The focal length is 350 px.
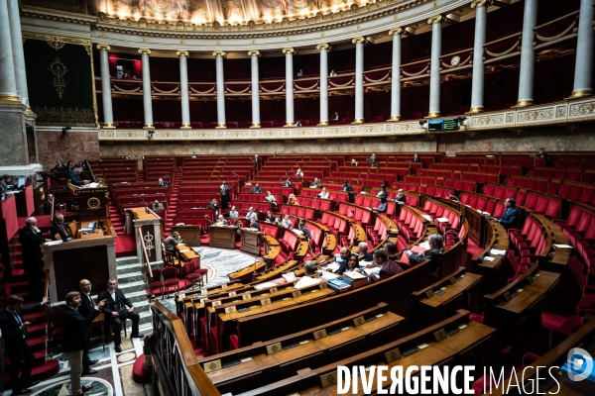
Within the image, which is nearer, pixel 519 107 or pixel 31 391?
pixel 31 391

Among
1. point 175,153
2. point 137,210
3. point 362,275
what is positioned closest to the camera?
point 362,275

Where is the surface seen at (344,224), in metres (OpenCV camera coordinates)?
(1.32, 0.74, 9.90)

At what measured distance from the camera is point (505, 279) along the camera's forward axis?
5.21 metres

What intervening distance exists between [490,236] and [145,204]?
1064cm

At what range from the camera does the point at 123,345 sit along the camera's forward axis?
5.98 m

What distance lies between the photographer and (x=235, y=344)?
3.40 m

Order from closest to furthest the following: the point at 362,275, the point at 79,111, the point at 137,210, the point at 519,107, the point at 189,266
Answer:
the point at 362,275, the point at 189,266, the point at 137,210, the point at 519,107, the point at 79,111

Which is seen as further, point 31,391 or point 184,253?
point 184,253

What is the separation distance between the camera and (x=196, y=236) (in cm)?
1270

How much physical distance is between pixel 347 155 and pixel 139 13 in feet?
50.5

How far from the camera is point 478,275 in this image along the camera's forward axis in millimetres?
4062

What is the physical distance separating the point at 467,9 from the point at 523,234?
14.3m

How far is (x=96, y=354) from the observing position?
5.64m

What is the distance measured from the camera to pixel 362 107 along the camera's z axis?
20141mm

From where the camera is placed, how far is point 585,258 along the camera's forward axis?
14.1 feet

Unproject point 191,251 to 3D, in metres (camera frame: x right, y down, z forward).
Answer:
(-2.81, 1.44, 9.41)

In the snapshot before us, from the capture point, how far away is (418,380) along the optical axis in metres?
2.36

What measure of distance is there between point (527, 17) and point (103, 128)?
21131mm

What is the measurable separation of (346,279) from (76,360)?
3673 mm

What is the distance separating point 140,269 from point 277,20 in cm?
1898

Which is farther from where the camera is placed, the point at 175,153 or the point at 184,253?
the point at 175,153

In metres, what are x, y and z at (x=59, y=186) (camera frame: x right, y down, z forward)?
(-8.75, -0.42, 13.03)
